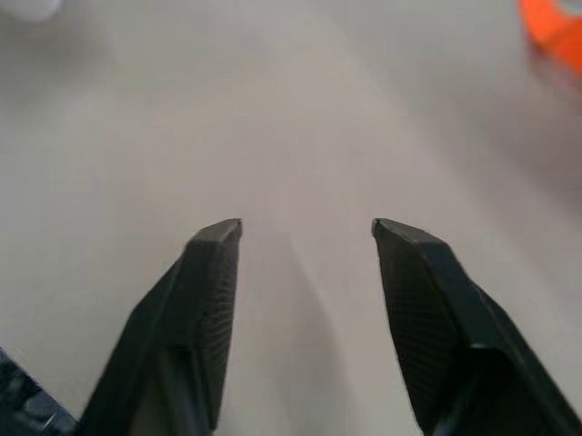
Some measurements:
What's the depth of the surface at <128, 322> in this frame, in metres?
0.062
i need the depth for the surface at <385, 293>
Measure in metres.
0.092
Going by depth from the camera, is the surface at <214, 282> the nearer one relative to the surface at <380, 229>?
Yes
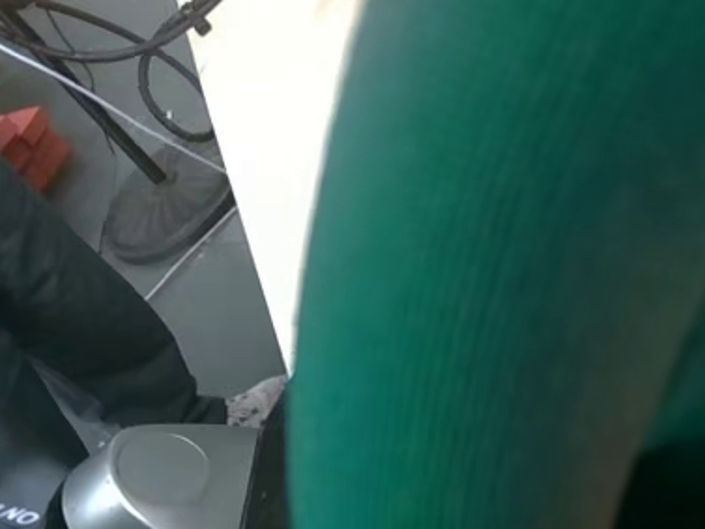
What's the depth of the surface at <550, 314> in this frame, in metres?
0.052
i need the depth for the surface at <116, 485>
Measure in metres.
0.400
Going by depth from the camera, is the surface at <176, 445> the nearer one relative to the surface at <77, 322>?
Yes
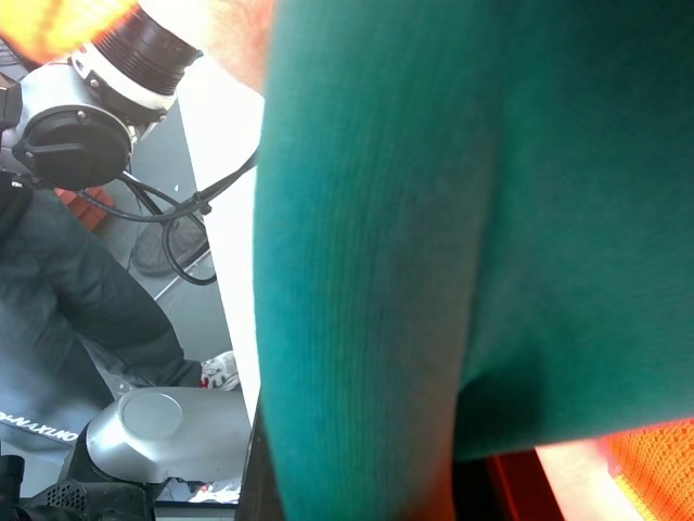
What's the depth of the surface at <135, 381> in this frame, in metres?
0.923
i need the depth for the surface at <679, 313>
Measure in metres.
0.057
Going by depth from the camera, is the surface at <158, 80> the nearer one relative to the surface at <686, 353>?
No
